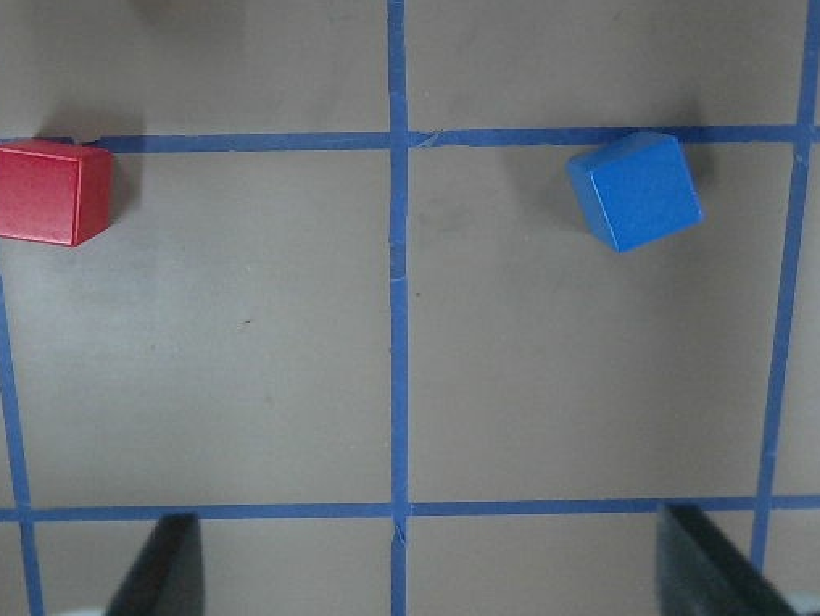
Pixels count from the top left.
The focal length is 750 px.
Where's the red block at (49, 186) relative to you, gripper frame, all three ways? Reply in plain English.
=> 18.2 cm left, 6.7 cm up and 24.5 cm forward, relative to the hand.
